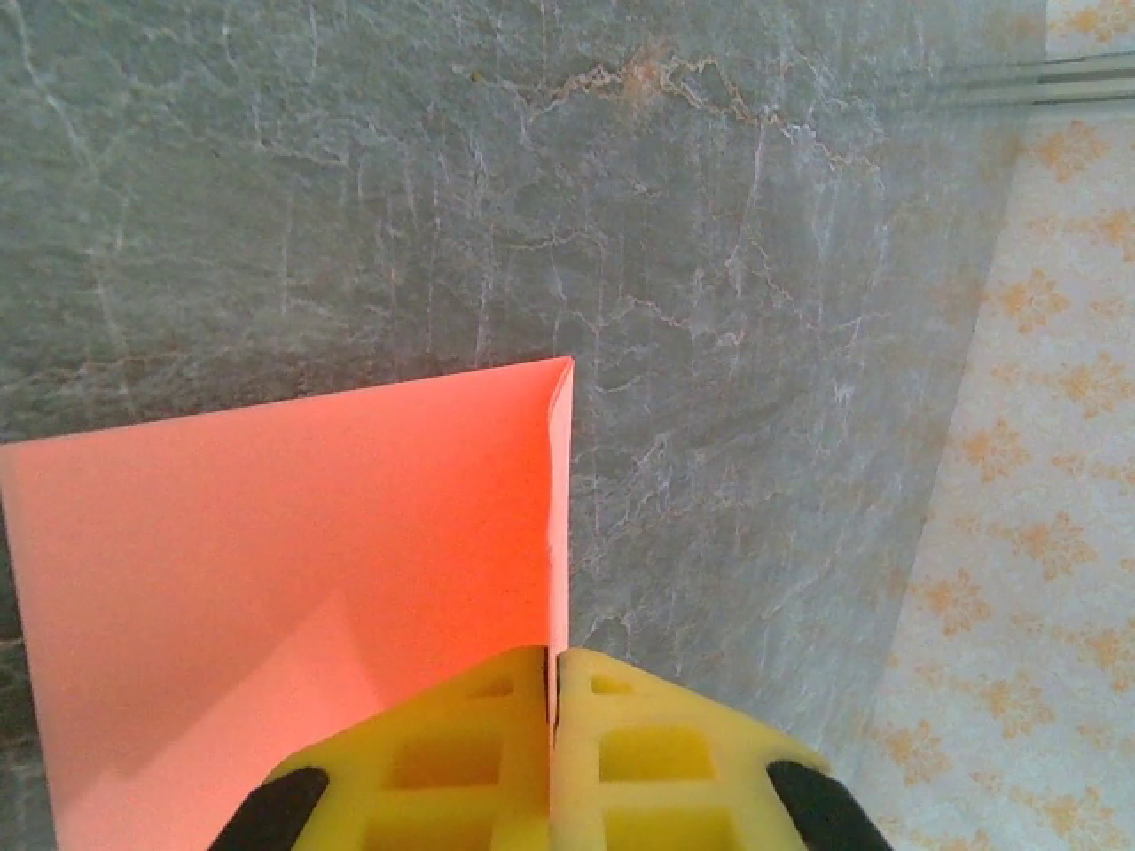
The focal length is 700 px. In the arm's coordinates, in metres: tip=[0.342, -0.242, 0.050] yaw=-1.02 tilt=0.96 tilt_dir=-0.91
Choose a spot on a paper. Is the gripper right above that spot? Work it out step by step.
Paper: at (250, 577)
Spot straight below the gripper: (400, 603)
Error right in the picture ≈ -0.022 m
Error up in the picture ≈ 0.016 m
Picture right, in the arm's axes = (cos(yaw), sin(yaw)) = (cos(-1.02), sin(-1.02)) = (0.523, -0.852)
Picture up, in the arm's axes = (-sin(yaw), cos(yaw)) = (0.852, 0.523)
Move = error right * picture right + error up * picture up = -0.022 * (0.523, -0.852) + 0.016 * (0.852, 0.523) = (0.002, 0.027) m
Target = tip + move = (0.342, -0.242) + (0.002, 0.027) = (0.344, -0.215) m
Distance to move = sqrt(0.002^2 + 0.027^2) = 0.027 m
Lined up (within 0.02 m)? 0.027 >= 0.02, so no
